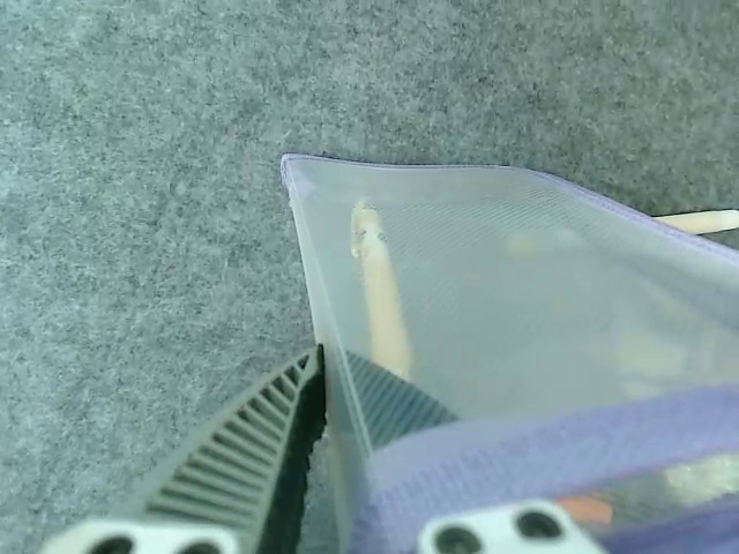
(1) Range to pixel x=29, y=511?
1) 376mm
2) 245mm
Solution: 2) 245mm
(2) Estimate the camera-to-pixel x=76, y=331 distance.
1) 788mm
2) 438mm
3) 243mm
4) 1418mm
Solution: 3) 243mm
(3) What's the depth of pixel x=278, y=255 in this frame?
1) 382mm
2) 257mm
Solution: 2) 257mm
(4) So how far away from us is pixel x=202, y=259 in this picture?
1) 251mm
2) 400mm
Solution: 1) 251mm
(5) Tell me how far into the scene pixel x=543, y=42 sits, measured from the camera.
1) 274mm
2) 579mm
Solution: 1) 274mm
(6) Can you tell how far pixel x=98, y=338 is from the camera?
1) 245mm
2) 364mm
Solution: 1) 245mm
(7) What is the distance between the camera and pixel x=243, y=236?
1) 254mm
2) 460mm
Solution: 1) 254mm
